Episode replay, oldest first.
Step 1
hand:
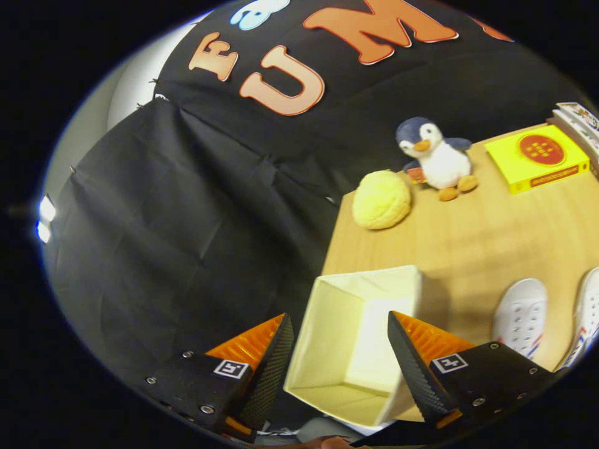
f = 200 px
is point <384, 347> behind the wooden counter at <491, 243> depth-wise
yep
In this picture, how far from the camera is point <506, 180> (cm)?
26.9 cm
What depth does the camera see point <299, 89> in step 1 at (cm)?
57.6 cm
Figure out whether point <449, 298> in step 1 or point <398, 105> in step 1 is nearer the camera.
point <449, 298> in step 1
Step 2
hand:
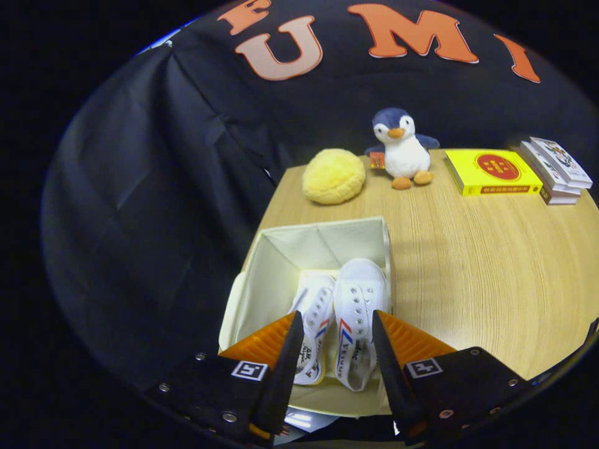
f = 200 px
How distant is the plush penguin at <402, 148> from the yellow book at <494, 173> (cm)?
26.6 cm
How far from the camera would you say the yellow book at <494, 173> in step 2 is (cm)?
32.6 cm
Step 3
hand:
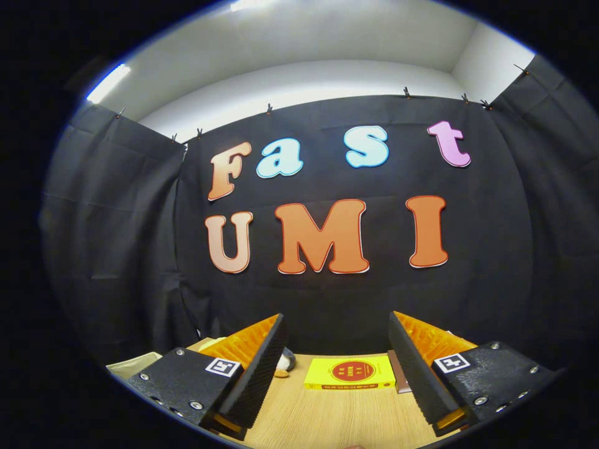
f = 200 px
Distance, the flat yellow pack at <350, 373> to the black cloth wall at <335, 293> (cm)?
37.0 cm
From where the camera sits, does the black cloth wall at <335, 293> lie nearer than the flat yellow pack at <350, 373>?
nope
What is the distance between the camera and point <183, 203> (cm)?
112.3 cm
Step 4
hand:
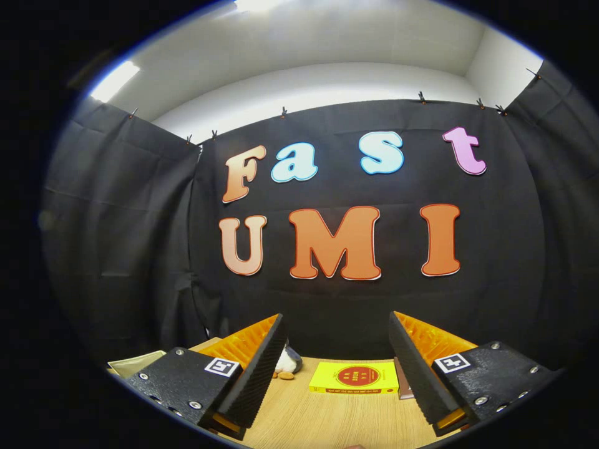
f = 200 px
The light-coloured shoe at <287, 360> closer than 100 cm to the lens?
yep
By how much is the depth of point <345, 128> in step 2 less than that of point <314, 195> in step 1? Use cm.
38.9 cm
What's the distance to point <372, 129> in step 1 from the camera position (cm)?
63.1 cm
